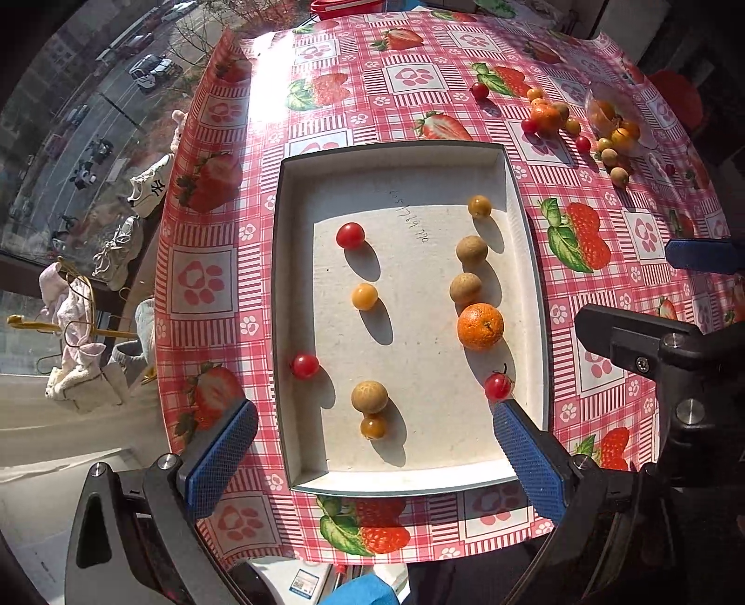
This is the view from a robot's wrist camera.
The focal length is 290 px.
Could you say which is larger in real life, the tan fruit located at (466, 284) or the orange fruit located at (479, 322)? The orange fruit
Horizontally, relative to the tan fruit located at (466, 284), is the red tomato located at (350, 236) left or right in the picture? Left
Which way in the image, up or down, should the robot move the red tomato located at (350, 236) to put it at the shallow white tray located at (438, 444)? Down
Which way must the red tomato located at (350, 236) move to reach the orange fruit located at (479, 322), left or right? Right
